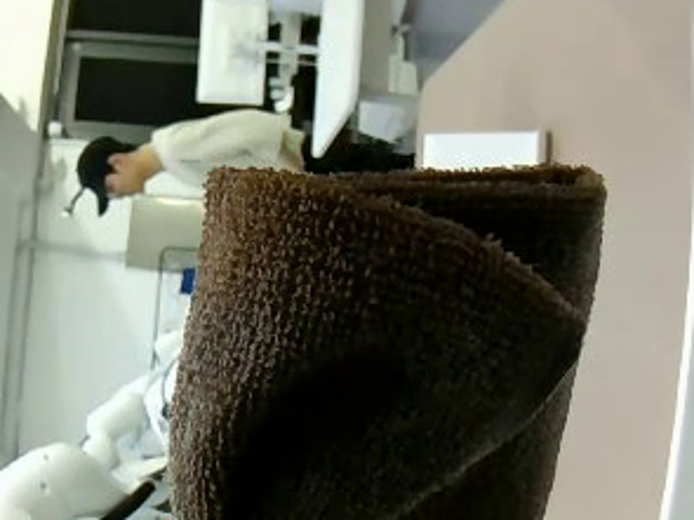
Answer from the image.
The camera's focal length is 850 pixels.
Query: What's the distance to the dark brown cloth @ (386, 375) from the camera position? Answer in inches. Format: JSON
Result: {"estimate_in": 4.9}
